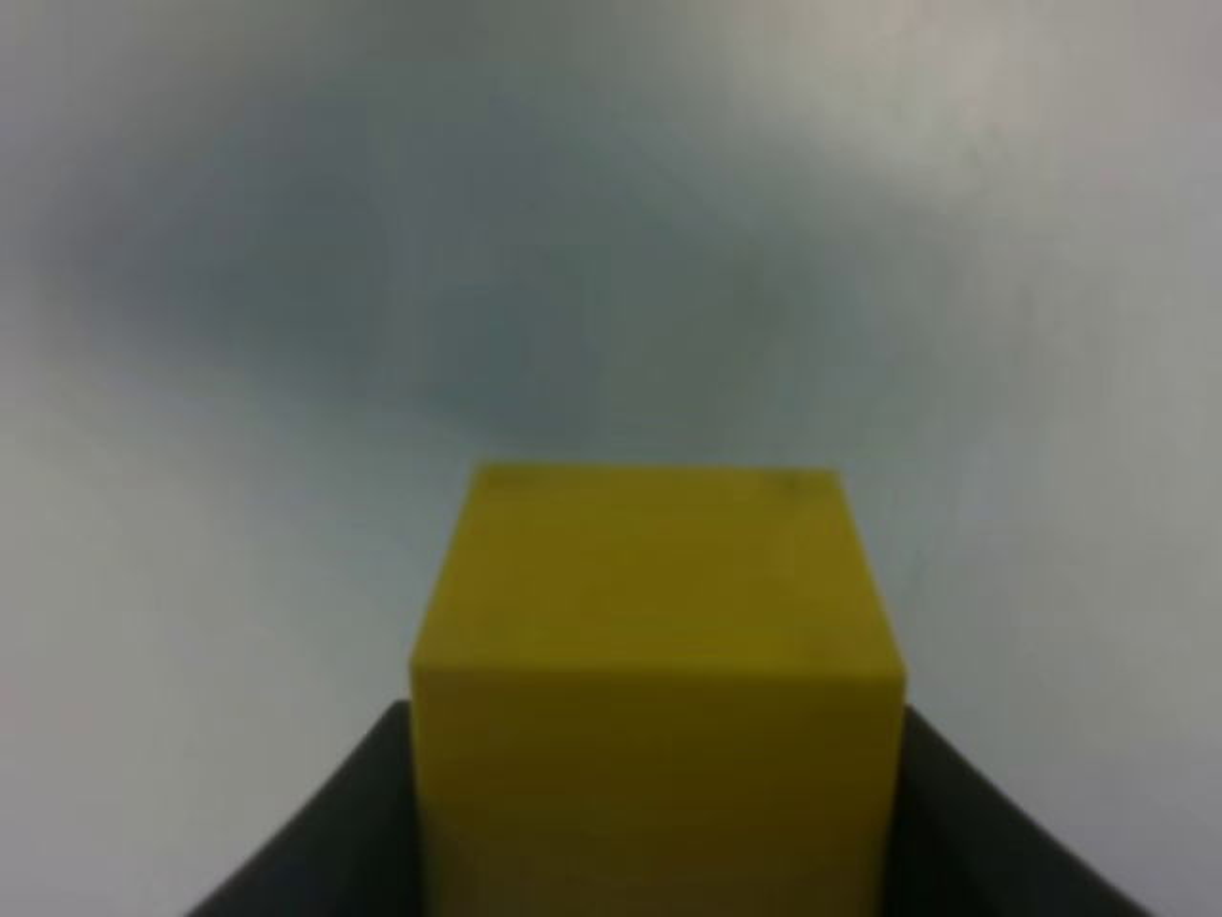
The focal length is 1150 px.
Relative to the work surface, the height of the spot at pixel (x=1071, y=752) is 0 cm.
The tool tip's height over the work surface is 8 cm.
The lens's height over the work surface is 18 cm.
